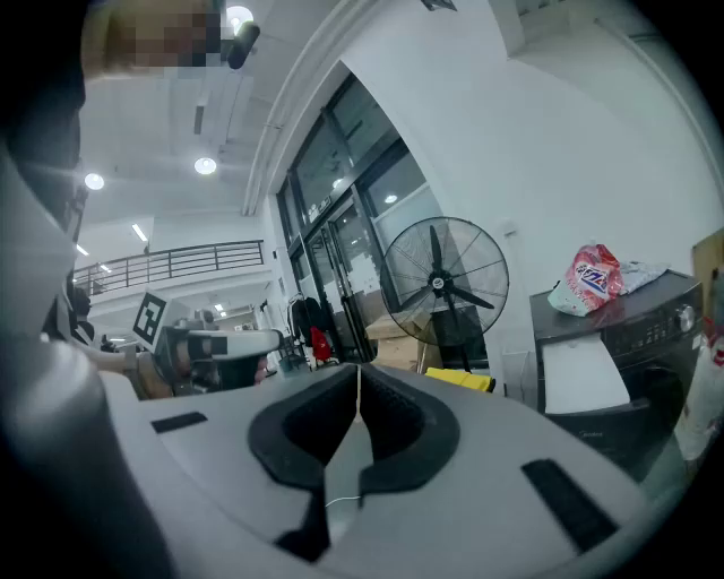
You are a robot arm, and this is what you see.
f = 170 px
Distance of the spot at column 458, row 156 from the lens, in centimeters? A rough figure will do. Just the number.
98
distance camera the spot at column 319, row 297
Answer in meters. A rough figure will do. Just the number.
2.94
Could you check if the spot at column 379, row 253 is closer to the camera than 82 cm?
No
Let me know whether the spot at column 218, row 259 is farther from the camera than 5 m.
No
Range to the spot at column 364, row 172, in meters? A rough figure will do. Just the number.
1.86
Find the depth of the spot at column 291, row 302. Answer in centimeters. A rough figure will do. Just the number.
297
